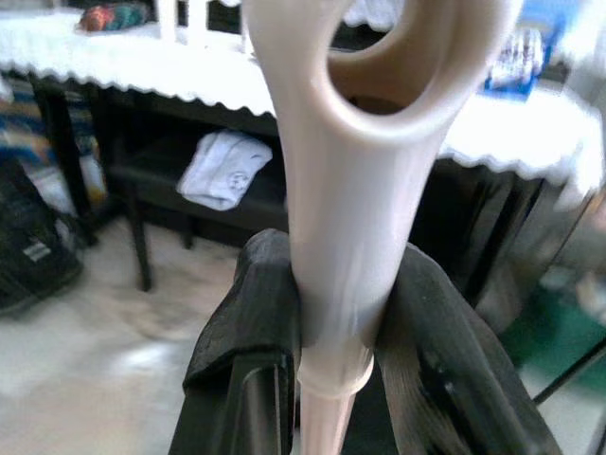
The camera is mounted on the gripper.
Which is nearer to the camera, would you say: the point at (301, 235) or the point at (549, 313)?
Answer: point at (301, 235)
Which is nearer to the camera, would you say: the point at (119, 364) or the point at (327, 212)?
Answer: point at (327, 212)
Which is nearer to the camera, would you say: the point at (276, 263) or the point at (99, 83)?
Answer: point at (276, 263)
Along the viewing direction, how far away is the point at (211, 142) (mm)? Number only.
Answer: 910
